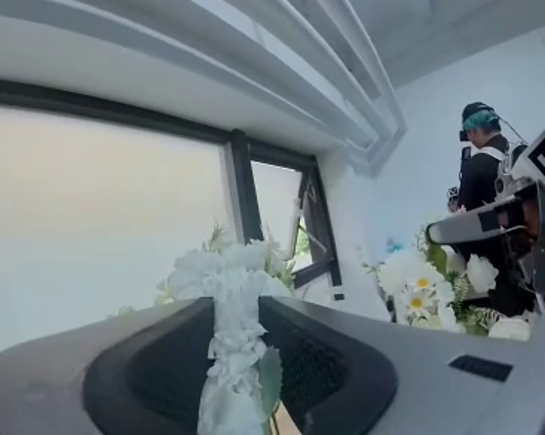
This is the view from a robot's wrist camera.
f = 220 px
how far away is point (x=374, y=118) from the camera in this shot 179.9 cm.
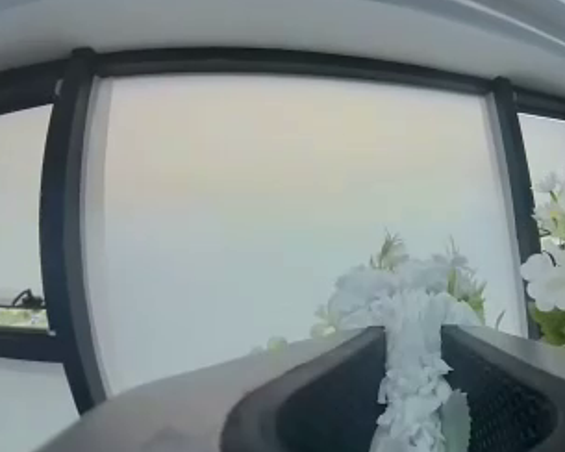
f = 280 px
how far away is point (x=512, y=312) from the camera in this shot 92.1 cm.
